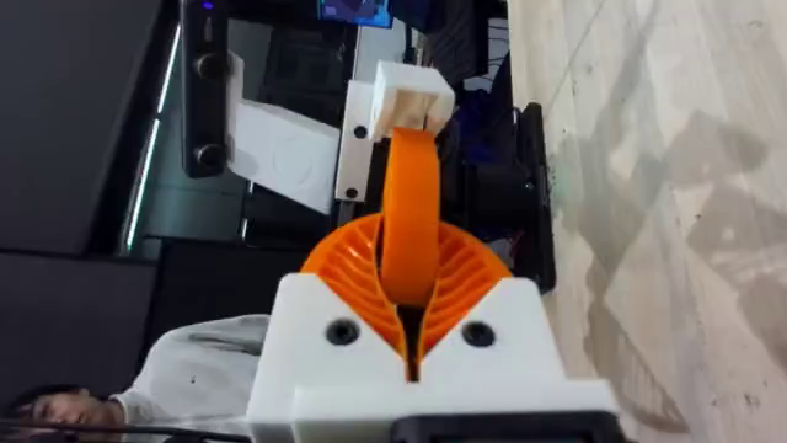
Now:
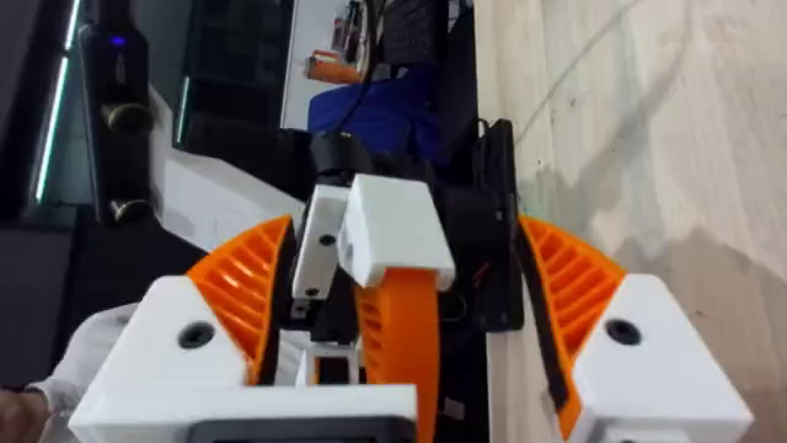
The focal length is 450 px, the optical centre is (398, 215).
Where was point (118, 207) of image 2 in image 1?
[199, 150]
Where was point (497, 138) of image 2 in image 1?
[527, 120]
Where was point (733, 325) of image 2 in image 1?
[726, 214]
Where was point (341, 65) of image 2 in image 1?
hidden
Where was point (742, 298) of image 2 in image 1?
[731, 188]
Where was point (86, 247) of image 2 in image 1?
[168, 276]
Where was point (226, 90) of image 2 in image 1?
hidden
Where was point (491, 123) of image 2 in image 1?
[522, 109]
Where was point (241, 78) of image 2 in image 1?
hidden
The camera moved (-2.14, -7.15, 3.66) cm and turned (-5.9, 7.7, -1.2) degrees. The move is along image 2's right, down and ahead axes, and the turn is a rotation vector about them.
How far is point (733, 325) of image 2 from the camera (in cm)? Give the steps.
In image 1: (726, 214)
Lens distortion: small
Without the rotation = (726, 214) rotated by (5.9, -7.7, 1.2) degrees = (643, 175)
Disparity in y = 175 - 325 = -150 px
Pixels from centre = 175 - 215 = -40 px
Depth = (focal length · move down - pixels from centre · move ahead) / disparity = (450 · (-7.15) - (-40) · 3.66) / (-150) = (-3217.5 - (-146.4)) / (-150) = -3071.1 / (-150) = 20.5 cm
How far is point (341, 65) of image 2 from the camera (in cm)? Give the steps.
In image 1: hidden, so can't triangulate
Depth by eye ≈ 167.3 cm
